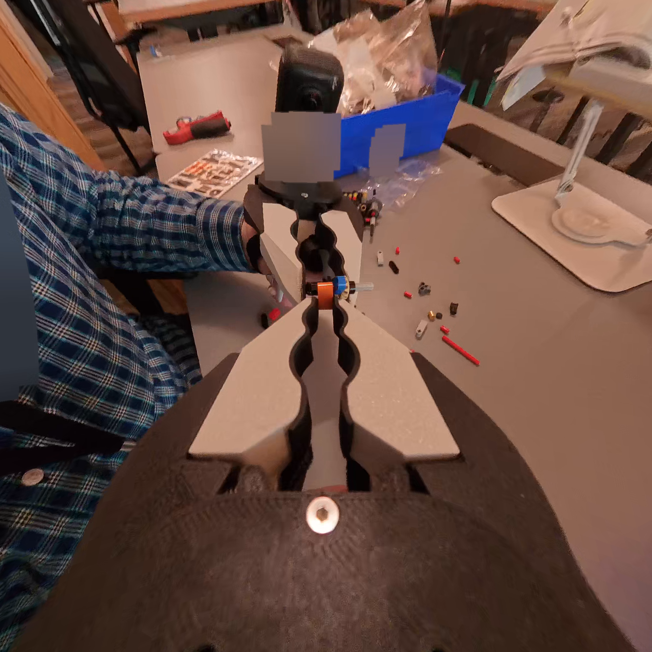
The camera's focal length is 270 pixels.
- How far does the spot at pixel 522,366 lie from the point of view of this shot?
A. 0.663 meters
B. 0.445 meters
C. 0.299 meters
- C
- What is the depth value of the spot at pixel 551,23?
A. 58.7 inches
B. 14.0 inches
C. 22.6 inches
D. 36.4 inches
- B
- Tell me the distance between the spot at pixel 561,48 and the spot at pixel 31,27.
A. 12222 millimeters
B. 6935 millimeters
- B
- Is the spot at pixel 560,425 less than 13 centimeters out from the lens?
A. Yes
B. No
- B
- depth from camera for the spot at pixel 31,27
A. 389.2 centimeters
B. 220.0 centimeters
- A
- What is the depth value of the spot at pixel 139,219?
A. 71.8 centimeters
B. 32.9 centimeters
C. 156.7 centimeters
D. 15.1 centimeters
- B
